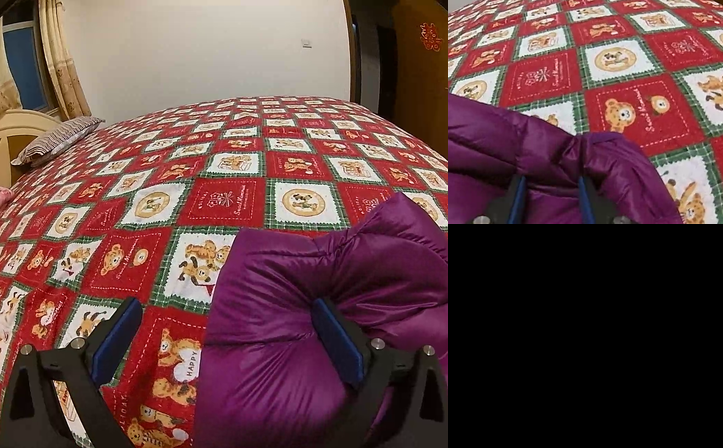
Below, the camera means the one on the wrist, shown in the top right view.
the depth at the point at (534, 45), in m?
0.324 m
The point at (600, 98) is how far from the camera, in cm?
21.5 cm
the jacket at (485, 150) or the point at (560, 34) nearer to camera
The jacket at (485, 150)
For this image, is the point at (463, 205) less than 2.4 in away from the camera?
No
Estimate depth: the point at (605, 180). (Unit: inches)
4.3 in
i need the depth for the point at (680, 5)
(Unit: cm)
37.0 cm
